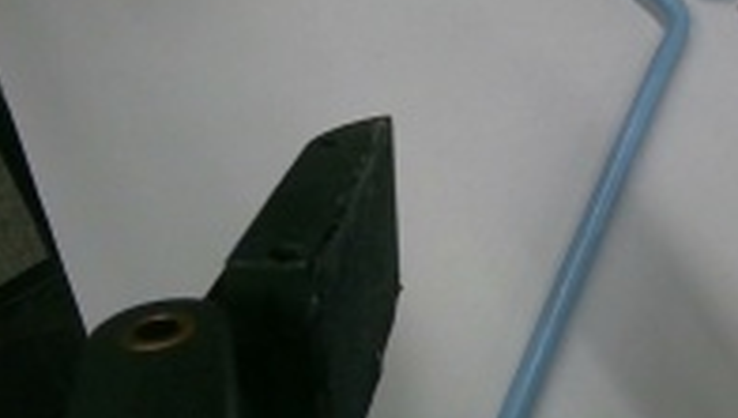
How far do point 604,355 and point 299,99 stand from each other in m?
0.079

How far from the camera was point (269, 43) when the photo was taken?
7.02 inches

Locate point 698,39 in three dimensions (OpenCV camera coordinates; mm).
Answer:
(65, -33, 152)

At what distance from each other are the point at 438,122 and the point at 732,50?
60mm

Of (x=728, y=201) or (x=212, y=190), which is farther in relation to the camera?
(x=212, y=190)

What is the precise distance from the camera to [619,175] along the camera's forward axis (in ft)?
0.474

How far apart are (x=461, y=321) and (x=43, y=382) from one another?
7.51 inches

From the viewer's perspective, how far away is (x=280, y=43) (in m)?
0.178

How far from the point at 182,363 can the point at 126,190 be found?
11.2 centimetres

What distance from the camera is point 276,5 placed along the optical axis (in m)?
0.182

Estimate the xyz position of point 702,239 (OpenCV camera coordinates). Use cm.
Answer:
(5.9, 0.6, 13.8)

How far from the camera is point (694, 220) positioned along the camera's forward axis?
14.0 cm

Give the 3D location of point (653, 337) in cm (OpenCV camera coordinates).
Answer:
(4.8, 2.2, 13.5)

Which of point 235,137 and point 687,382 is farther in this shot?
point 235,137

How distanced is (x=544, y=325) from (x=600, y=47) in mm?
58

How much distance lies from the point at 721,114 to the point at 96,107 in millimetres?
128

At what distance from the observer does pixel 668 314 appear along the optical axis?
0.135 m

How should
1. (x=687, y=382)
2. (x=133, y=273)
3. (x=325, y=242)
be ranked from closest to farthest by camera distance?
(x=325, y=242) < (x=687, y=382) < (x=133, y=273)

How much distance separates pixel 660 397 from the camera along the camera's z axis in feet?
0.430

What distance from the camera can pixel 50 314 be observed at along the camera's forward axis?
0.313 m

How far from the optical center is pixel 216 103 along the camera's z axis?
6.93 inches

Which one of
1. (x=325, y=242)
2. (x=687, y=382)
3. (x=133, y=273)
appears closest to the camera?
(x=325, y=242)

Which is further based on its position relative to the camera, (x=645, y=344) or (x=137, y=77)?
(x=137, y=77)
